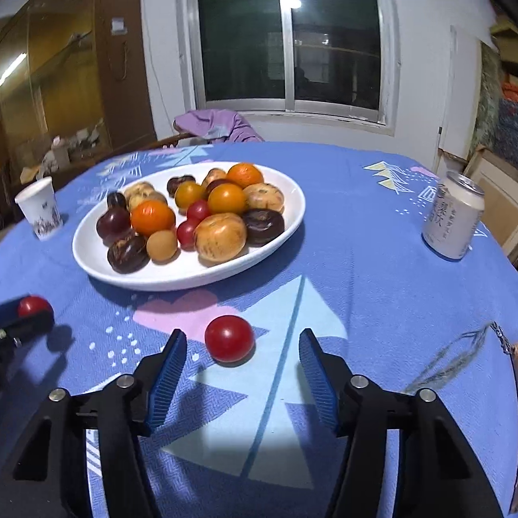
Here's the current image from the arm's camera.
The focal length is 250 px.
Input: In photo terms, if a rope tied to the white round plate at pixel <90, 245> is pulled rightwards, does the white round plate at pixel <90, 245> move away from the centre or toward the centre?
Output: toward the centre
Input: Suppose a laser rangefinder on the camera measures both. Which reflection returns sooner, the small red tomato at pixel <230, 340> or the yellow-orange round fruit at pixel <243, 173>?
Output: the small red tomato
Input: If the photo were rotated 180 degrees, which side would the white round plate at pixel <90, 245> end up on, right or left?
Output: right
